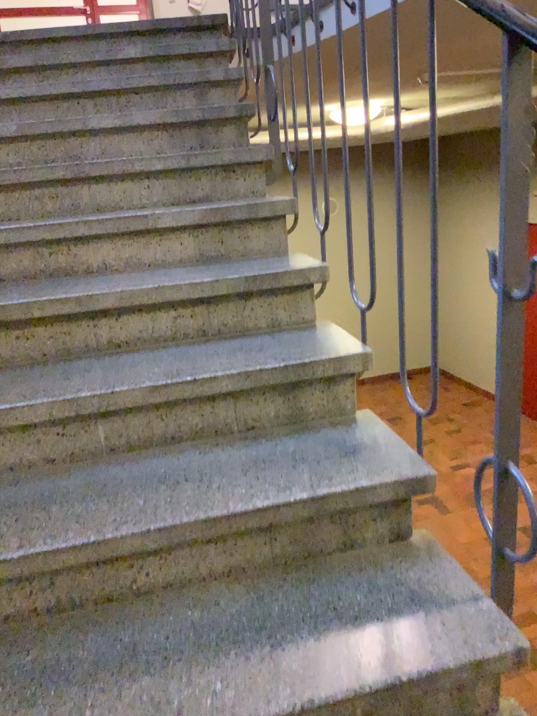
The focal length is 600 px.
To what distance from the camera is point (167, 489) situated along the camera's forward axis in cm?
118

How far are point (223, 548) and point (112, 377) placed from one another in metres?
0.49

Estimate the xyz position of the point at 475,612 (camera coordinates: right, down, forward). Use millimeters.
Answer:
(359, 452, 1030)

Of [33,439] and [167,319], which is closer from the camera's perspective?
[33,439]

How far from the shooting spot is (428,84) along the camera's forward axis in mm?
1328

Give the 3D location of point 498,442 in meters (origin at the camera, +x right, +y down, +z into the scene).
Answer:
(0.38, 0.15, 0.99)

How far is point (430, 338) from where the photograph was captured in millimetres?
1238

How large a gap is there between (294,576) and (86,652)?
393mm

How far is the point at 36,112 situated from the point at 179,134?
60 cm

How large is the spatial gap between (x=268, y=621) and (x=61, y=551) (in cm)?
39

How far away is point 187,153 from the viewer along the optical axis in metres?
2.15

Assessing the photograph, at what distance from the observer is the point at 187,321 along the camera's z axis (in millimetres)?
1616

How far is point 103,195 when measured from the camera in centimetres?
208

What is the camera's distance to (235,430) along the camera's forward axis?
1411mm

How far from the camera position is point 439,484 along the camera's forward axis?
1233 millimetres

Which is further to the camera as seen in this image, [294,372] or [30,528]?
[294,372]

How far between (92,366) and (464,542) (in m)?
0.95

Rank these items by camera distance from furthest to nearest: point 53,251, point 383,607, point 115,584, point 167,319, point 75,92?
point 75,92 > point 53,251 > point 167,319 > point 115,584 > point 383,607

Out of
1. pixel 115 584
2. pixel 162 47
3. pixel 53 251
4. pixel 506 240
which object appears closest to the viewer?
pixel 506 240

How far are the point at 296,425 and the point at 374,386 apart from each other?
24 cm

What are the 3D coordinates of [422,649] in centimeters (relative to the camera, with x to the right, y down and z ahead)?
(25, 48, 96)

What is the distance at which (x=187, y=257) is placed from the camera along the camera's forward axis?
1.87m

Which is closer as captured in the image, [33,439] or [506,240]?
[506,240]
